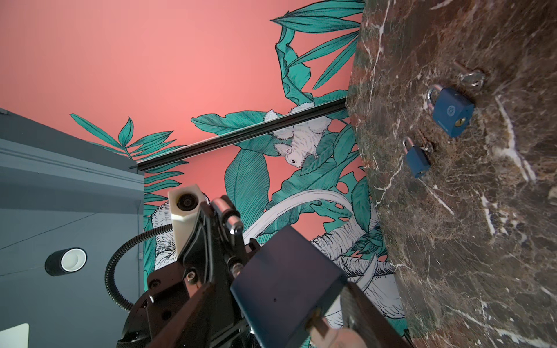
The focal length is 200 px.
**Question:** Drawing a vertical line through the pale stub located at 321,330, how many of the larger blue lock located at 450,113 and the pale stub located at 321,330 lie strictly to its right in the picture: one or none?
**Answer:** one

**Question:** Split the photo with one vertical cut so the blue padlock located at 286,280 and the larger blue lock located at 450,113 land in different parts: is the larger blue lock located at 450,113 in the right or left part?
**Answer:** right

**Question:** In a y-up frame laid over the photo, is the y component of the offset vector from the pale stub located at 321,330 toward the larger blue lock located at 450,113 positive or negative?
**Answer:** positive

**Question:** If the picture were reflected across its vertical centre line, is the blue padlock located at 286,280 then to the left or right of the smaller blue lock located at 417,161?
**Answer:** right

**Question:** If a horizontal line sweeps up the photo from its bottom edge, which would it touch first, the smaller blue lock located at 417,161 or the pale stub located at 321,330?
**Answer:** the pale stub

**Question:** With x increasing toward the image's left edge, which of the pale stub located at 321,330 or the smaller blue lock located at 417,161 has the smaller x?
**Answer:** the smaller blue lock

